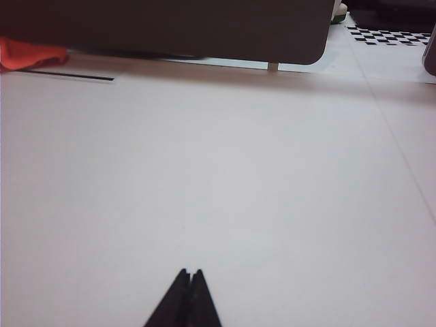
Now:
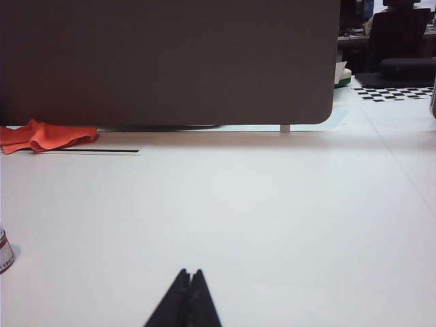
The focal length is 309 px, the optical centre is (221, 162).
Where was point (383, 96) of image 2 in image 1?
[375, 39]
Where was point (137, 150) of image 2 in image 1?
[112, 79]
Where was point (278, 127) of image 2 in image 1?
[266, 64]
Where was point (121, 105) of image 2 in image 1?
[94, 24]
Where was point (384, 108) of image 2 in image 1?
[376, 53]
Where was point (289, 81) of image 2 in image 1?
[284, 13]
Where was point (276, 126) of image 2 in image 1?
[264, 63]
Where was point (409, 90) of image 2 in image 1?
[402, 35]
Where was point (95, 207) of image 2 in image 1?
[68, 141]
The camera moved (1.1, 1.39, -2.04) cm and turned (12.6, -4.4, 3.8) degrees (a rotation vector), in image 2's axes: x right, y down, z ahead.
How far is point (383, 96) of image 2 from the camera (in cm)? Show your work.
Same point in image 1: (375, 39)
Lens distortion: small
With the camera's turn undone = (375, 39) rotated by (-12.6, 4.4, -3.8) degrees = (388, 99)
Parallax in x = 388 - 383 = 5 px, too small to triangulate
Depth by eye ≈ 95.8 cm
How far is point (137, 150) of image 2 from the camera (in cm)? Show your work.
Same point in image 1: (112, 79)
Lens distortion: small
With the camera's turn undone = (112, 79) rotated by (-12.6, 4.4, -3.8) degrees = (138, 156)
Parallax in y = 156 - 150 = 6 px, too small to triangulate
Depth by eye ≈ 68.9 cm
